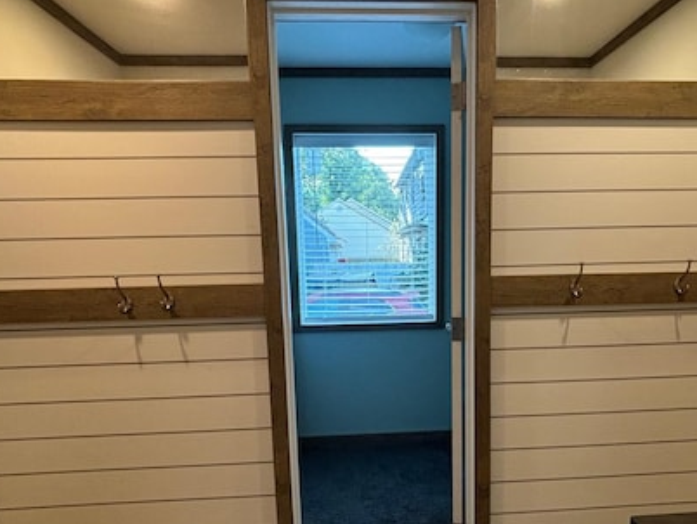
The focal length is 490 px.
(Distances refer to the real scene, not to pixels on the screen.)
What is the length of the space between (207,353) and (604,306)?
1429 mm

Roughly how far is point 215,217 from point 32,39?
32.8 inches

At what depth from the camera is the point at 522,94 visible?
5.46 feet

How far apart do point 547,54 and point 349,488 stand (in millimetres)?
2555

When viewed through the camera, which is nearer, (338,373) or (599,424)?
(599,424)

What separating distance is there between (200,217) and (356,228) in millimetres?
1734

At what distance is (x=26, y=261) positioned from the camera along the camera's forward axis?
173cm

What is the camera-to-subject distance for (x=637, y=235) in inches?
66.7

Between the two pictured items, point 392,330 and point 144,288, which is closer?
point 144,288

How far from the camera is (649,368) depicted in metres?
1.72

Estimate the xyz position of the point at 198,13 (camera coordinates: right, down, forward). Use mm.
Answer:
(-493, -826, 1792)

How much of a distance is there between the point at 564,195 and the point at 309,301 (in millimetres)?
2089

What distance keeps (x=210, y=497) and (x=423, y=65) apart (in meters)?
2.78

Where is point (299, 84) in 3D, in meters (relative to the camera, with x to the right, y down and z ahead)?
(-0.30, -1.12, 3.32)

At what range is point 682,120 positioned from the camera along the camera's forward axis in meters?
1.66

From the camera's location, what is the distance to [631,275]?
1.68 meters

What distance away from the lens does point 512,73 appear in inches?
67.7

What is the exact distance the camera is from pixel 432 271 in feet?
11.2

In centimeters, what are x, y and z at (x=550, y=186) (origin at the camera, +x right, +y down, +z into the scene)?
(72, -26, 170)

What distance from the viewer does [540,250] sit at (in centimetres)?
171

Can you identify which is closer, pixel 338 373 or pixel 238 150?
pixel 238 150
